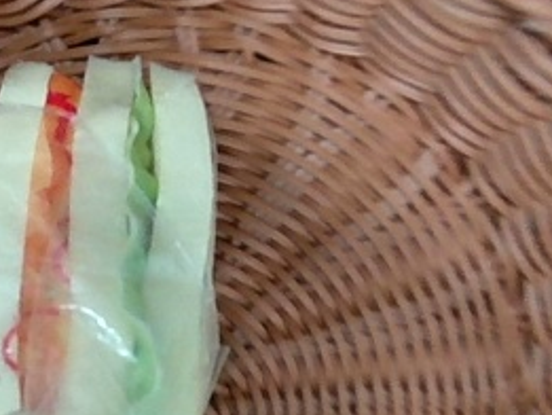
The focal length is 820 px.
1. I need to know which is nearer the camera, the point at <111, 358> or the point at <413, 394>.
Should be the point at <111, 358>.
2. I need to know which is nearer the camera, the point at <210, 94> or the point at <125, 225>.
Should be the point at <125, 225>.
3. I need to know which is nearer the camera, the point at <316, 176> or the point at <127, 164>.
Should be the point at <127, 164>.
4. camera to the point at <104, 365> distance pls
Round it.
Around 0.12 meters.
